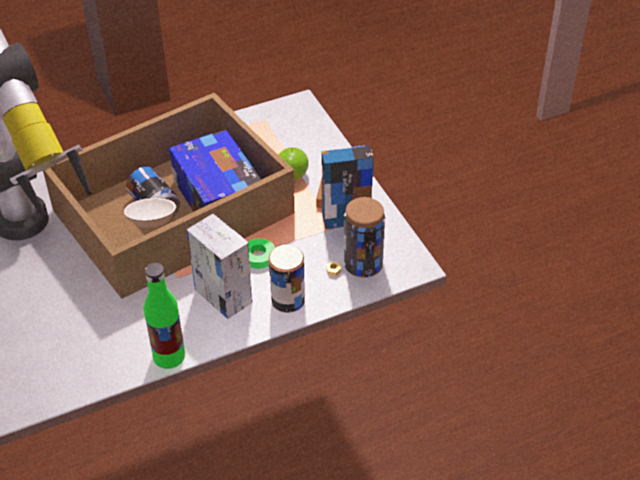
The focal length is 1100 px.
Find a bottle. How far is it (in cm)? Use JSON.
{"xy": [163, 320], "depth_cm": 187.1}
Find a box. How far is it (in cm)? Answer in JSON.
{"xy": [220, 265], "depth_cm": 194.5}
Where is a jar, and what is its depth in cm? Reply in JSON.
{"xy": [150, 187], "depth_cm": 219.2}
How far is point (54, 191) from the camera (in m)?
2.17
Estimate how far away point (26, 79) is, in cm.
179.3
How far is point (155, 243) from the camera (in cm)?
204.5
